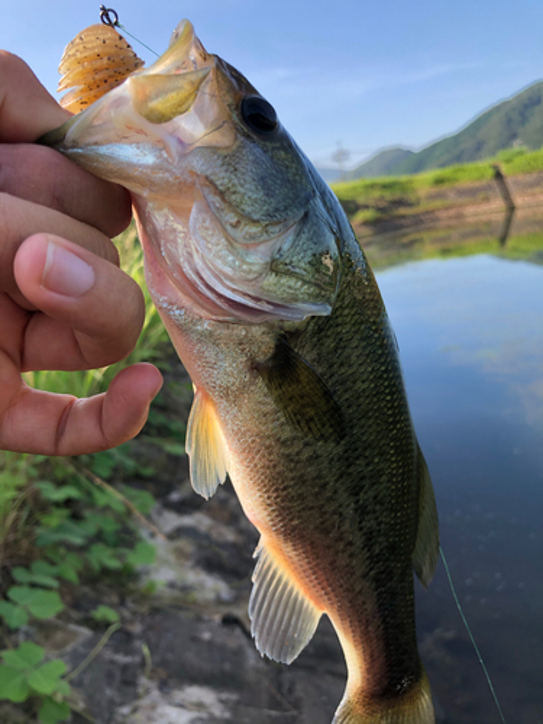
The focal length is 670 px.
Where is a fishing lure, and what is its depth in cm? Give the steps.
Location: (96, 62)
Endpoints: (67, 109), (118, 16)
Apparent span = sqrt((118 - 67)^2 + (109 - 16)^2) = 106 px
Actual span ≈ 2.6 cm
Depth = focal length * actual span / apparent span = 670 * 2.6 / 106 = 16.4 cm
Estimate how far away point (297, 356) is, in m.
0.21
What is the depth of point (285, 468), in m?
0.22
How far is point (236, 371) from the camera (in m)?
0.21
